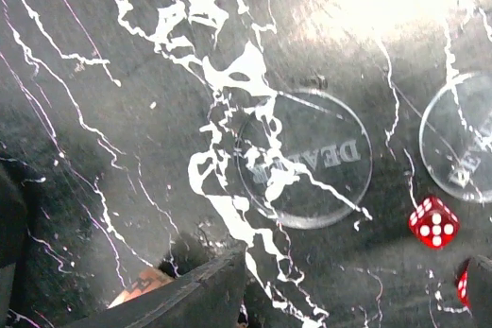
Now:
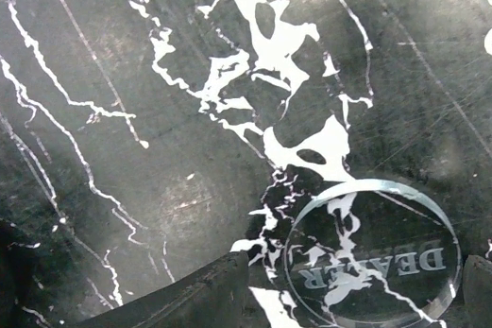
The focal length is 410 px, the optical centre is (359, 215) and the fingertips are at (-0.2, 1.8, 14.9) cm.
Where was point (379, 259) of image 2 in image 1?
[308, 153]
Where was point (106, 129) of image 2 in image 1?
[89, 75]
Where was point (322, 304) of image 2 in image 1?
[264, 200]
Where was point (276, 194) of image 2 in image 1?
[217, 111]
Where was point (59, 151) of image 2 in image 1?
[57, 97]
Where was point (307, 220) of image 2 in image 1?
[242, 128]
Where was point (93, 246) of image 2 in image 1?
[86, 174]
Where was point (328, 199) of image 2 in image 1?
[255, 108]
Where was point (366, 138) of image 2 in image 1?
[277, 57]
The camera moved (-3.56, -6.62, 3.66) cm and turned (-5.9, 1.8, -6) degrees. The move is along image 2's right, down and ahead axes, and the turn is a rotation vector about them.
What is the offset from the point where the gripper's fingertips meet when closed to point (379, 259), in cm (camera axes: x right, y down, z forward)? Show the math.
Match in image 1: (308, 153)
Lens distortion: small
With the camera's turn undone = (308, 153) rotated by (5.9, -1.8, 6) degrees = (303, 103)
Parallax in y = 103 - 259 = -156 px
Pixels from centre = 103 - 215 = -112 px
Depth = (focal length * move down - pixels from centre * move ahead) / parallax = (410 * (-6.62) - (-112) * 3.66) / (-156) = (-2714.2 - (-409.92)) / (-156) = -2304.28 / (-156) = 14.8 cm
Right of the camera = (x - centre x) * depth / focal length = (379 - 359) * 14.8 / 410 = 0.7 cm
Down from the camera = (y - centre y) * depth / focal length = (259 - 215) * 14.8 / 410 = 1.6 cm
Offset = (right, down, depth) - fingertips = (0.7, 1.6, 14.8) - (-0.2, 1.8, 14.9) = (0.9, -0.2, -0.1) cm
Would closing now pinch that exact spot? yes
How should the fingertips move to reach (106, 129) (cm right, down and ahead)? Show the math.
Match in image 1: (89, 75)
Lens distortion: small
With the camera's turn undone = (89, 75) rotated by (5.9, -1.8, 6) degrees = (77, -8)
Parallax in y = -8 - 129 = -137 px
Pixels from centre = -8 - 215 = -223 px
Depth = (focal length * move down - pixels from centre * move ahead) / parallax = (410 * (-6.62) - (-223) * 3.66) / (-137) = (-2714.2 - (-816.18)) / (-137) = -1898.02 / (-137) = 13.9 cm
Right of the camera ~ -8.8 cm
Down from the camera ~ -2.9 cm
Offset = (right, down, depth) - fingertips = (-8.8, -2.9, 13.9) - (-0.2, 1.8, 14.9) = (-8.6, -4.7, -1.0) cm
Would closing now pinch that exact spot? no
